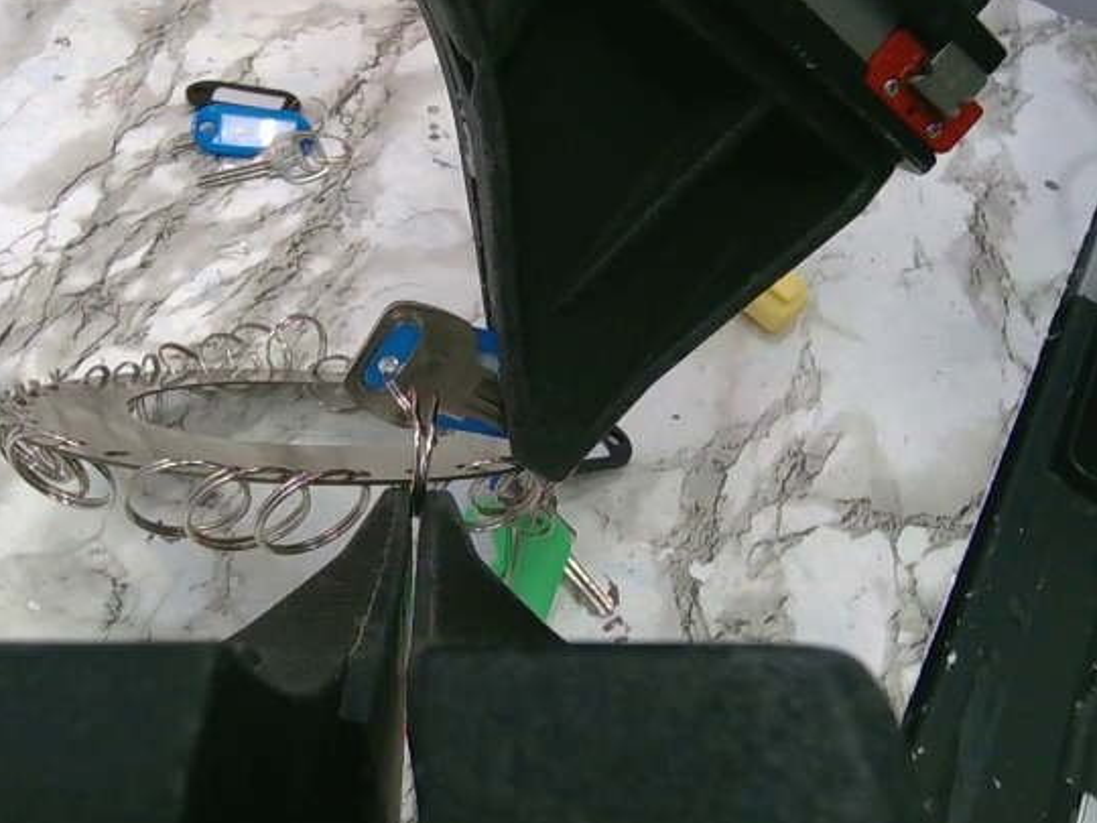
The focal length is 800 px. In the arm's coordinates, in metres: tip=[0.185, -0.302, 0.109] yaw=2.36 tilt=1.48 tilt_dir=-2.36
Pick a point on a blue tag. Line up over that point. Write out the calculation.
Blue tag: pixel (226, 129)
Going straight down, the gripper lands at: (385, 664)
Error right in the picture ≈ -0.078 m
Error up in the picture ≈ 0.209 m
Picture right, in the arm's axes = (cos(yaw), sin(yaw)) = (cos(2.36), sin(2.36)) = (-0.710, 0.704)
Picture up, in the arm's axes = (-sin(yaw), cos(yaw)) = (-0.704, -0.710)
Move = error right × picture right + error up × picture up = -0.078 × (-0.710, 0.704) + 0.209 × (-0.704, -0.710) = (-0.092, -0.203) m
Goal = tip + move = (0.185, -0.302) + (-0.092, -0.203) = (0.093, -0.505) m
Length of the move = √((-0.092)² + (-0.203)²) = 0.223 m
Lined up before moving (within 0.02 m)? 0.223 ≥ 0.02, so no
